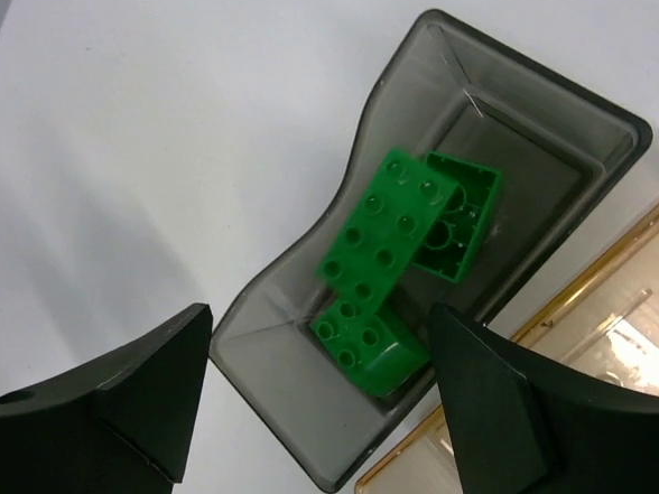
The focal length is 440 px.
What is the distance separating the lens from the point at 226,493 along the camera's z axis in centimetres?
26.7

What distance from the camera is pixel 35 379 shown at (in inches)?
14.36

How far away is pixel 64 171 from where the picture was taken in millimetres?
344

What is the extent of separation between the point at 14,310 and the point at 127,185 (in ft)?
0.59

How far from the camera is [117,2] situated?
0.31m

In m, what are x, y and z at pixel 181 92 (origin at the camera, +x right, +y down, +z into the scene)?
(-0.097, -0.101, 0.285)

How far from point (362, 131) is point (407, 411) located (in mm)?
102

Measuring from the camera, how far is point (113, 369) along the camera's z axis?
88mm

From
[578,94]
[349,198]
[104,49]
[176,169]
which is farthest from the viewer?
[104,49]

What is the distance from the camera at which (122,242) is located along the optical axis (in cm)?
31.2

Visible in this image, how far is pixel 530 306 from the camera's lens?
188 millimetres

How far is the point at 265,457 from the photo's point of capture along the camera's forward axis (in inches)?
10.01

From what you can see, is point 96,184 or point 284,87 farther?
point 96,184

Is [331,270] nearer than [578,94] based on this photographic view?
No

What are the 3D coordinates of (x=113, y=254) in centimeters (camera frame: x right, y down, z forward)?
(-15.6, 0.6, 31.7)

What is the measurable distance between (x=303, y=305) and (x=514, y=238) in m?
0.11

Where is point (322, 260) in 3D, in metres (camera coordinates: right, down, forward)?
(-0.003, 0.006, 0.208)

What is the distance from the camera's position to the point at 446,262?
7.30 inches

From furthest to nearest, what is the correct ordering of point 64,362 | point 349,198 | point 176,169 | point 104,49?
point 64,362, point 104,49, point 176,169, point 349,198

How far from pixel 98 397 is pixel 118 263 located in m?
0.27

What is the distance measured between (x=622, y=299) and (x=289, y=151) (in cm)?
17.3

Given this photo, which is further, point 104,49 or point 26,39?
point 26,39

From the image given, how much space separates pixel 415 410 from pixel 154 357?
15.0cm
